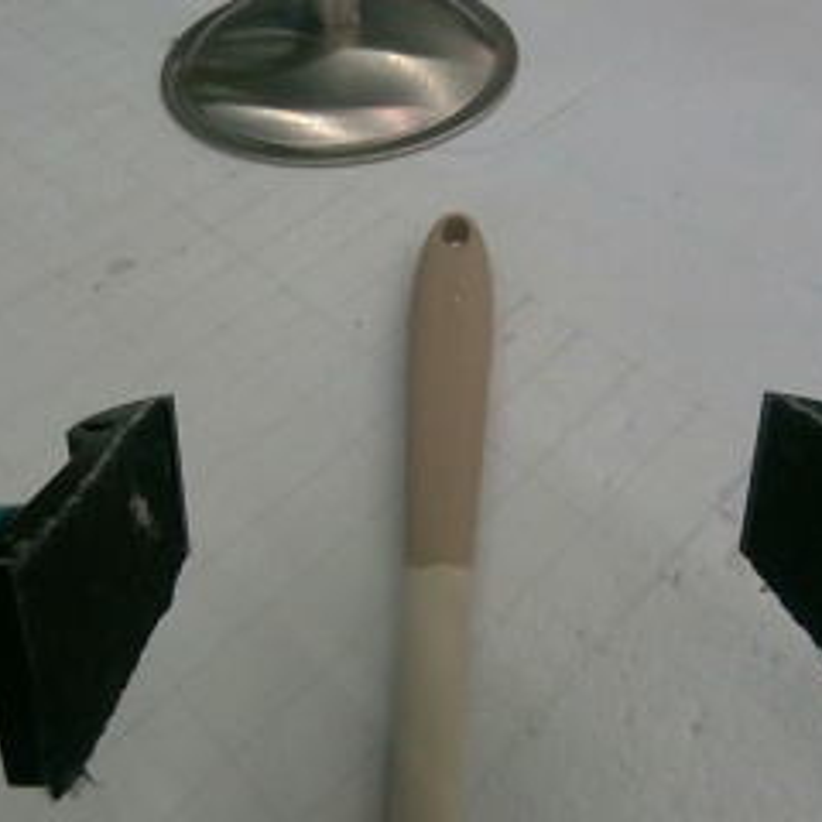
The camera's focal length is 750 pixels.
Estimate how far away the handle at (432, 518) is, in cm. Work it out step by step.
Real size ≈ 1.6 cm
Edges: (408, 517), (473, 520)
Apparent size = √((473 − 408)² + (520 − 517)²) = 65 px
Depth = focal length × real size ÷ apparent size = 750 × 1.6 ÷ 65 = 18.5 cm
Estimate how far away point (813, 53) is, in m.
0.30
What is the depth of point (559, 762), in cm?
15.0
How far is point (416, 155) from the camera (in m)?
0.27
